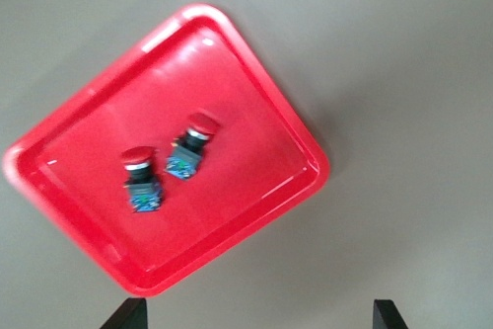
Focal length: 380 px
Determine the vertical component, in the gripper camera image, of the tray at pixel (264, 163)'s offset from the gripper's pointing line. Measure in centimeters. -> up by 3.1
What distance is the tray from the camera at? Measure in centimeters. -> 50.2
